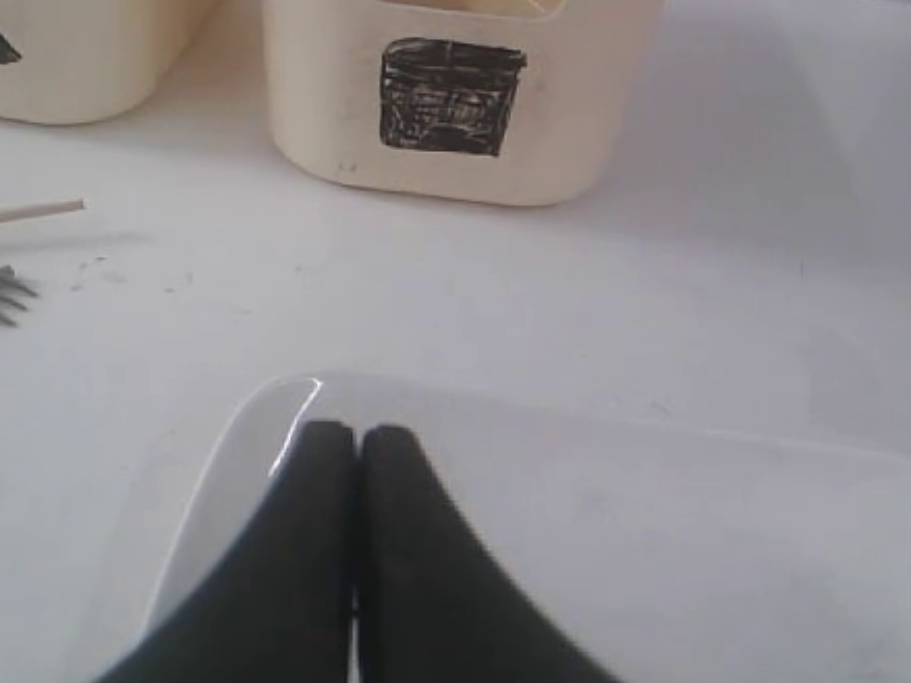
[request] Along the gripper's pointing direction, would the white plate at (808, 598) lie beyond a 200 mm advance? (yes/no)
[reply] No
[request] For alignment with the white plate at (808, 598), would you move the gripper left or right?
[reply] The white plate at (808, 598) is positioned to the gripper's right.
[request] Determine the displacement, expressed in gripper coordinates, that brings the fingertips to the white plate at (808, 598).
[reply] Using the gripper's own axes, the move from the fingertips to the white plate at (808, 598) is 136 mm right, 142 mm down and 144 mm forward.
